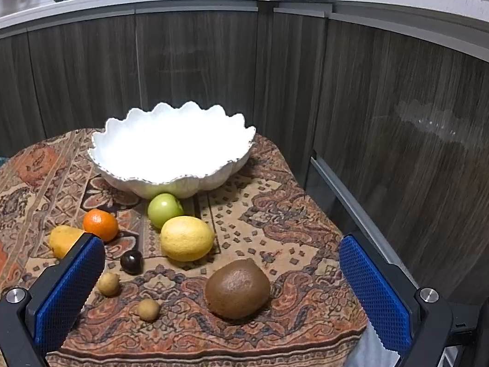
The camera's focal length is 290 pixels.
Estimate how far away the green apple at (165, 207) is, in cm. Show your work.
Physical span ≈ 4.6 cm
Edges: (148, 218), (178, 200)
Apparent span = √((178 - 148)² + (218 - 200)²) = 35 px
Depth = focal length · physical span / apparent span = 290 · 4.6 / 35 = 38.1 cm
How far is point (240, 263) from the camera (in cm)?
26.7
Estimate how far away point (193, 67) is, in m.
0.92
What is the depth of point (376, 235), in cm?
42.6
